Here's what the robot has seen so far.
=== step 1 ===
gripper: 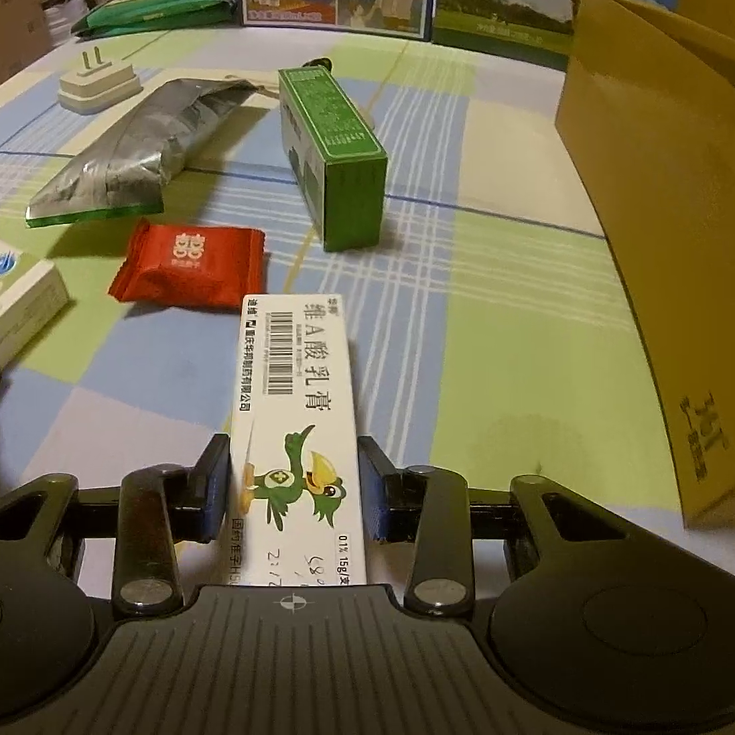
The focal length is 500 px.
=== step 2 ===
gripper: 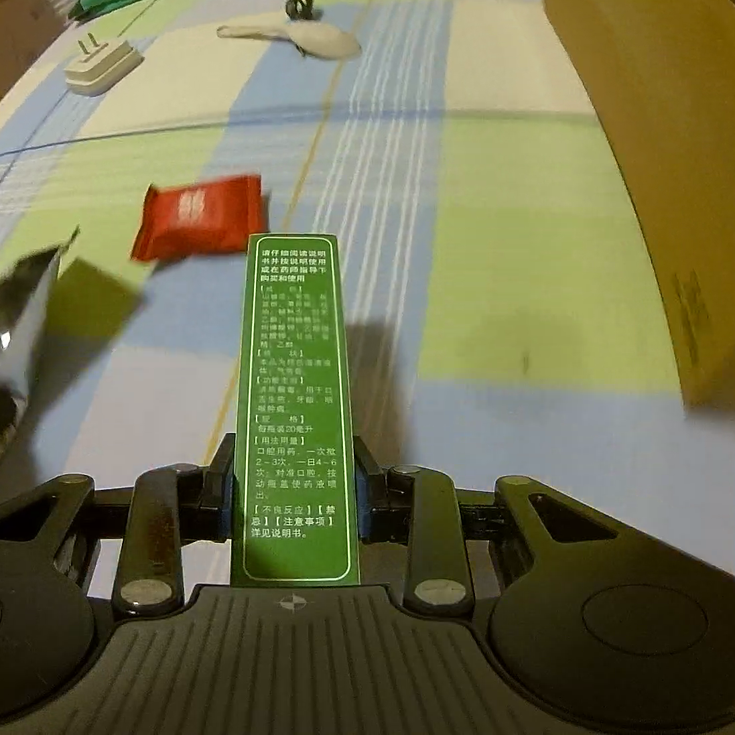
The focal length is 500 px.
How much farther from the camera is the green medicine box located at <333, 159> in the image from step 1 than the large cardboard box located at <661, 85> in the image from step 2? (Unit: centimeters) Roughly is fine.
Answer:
7 cm
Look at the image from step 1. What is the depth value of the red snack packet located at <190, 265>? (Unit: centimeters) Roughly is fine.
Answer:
22 cm
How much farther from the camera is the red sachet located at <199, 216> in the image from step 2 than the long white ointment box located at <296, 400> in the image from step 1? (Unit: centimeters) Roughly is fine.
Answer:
10 cm
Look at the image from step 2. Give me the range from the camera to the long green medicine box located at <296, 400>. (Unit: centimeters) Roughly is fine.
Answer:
11 cm
